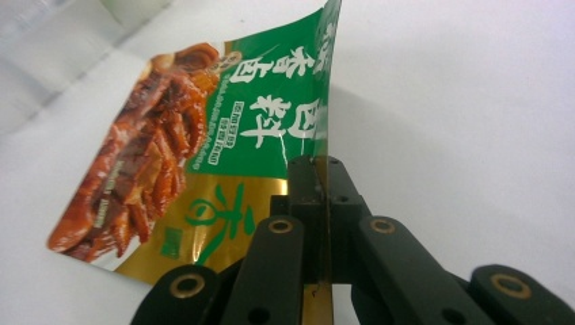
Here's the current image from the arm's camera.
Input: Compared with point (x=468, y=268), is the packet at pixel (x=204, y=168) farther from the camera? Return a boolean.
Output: true
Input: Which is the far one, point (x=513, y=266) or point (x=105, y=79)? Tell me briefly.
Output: point (x=105, y=79)
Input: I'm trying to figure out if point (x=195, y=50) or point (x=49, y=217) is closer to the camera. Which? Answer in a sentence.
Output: Point (x=49, y=217) is nearer.
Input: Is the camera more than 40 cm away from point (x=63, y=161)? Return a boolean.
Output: false
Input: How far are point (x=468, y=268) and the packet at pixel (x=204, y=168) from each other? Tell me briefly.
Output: About 15.0 cm.
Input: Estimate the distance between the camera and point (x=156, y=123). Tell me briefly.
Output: Estimated at 20.1 cm.
